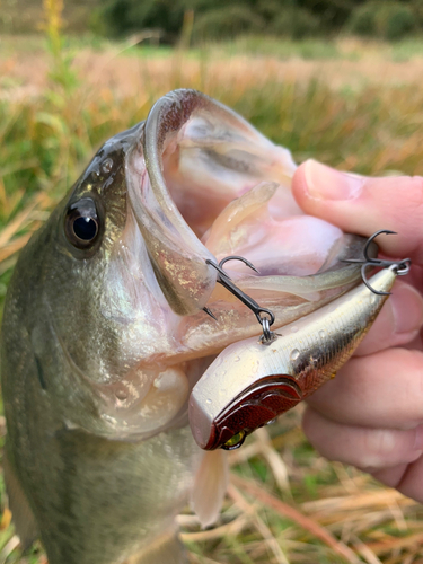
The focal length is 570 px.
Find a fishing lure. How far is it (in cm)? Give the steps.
Location: (284, 359)
Endpoints: (192, 431), (408, 260)
Apparent span = sqrt((408 - 192)^2 + (431 - 260)^2) = 275 px
Physical span: about 6.2 cm
Depth = focal length * physical span / apparent span = 570 * 6.2 / 275 = 12.9 cm
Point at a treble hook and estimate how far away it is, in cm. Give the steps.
Location: (244, 297)
Endpoints: (209, 258), (274, 337)
Apparent span = sqrt((274 - 209)^2 + (337 - 258)^2) = 102 px
Physical span: about 2.3 cm
Depth = focal length * physical span / apparent span = 570 * 2.3 / 102 = 12.9 cm
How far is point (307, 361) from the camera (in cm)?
13.2
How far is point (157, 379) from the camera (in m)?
0.15
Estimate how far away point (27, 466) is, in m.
0.18
